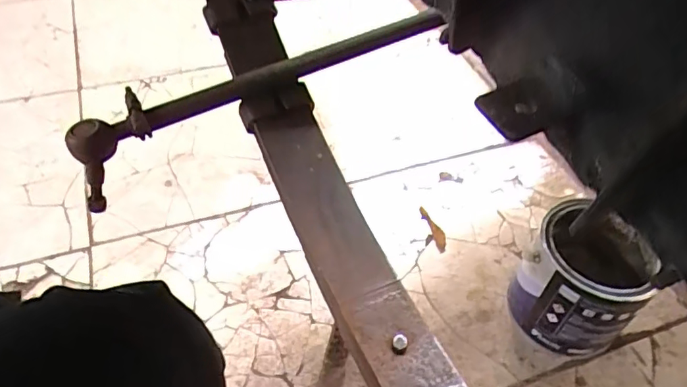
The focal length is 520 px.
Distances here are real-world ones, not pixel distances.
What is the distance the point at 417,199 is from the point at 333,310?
1.450 ft

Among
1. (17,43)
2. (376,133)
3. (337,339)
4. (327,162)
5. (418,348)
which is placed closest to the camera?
(418,348)

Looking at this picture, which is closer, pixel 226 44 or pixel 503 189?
pixel 226 44

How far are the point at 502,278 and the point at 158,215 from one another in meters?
0.53

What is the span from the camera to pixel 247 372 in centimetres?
66.2

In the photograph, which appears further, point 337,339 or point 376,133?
point 376,133

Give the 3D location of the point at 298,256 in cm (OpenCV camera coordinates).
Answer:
(-6.7, 9.4, 77.4)

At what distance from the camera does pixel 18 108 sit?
3.111 feet

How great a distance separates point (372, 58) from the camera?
59.2cm

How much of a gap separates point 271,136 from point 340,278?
0.525ft

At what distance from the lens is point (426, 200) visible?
867 mm

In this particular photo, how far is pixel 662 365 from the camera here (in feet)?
2.24

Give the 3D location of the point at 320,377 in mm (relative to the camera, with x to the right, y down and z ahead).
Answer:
(-29, 232, 654)

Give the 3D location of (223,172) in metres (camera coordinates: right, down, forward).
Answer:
(-0.208, -0.037, 0.898)

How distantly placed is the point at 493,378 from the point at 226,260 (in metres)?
0.41

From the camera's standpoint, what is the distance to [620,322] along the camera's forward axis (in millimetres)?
614

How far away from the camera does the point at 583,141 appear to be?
0.491 ft

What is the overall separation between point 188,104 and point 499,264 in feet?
1.67

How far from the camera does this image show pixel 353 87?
728 mm

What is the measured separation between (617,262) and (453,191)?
10.86 inches

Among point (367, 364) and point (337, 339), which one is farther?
point (337, 339)

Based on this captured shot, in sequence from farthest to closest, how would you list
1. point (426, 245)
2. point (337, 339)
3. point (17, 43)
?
point (17, 43)
point (426, 245)
point (337, 339)

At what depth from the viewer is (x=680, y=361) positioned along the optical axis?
2.264 ft
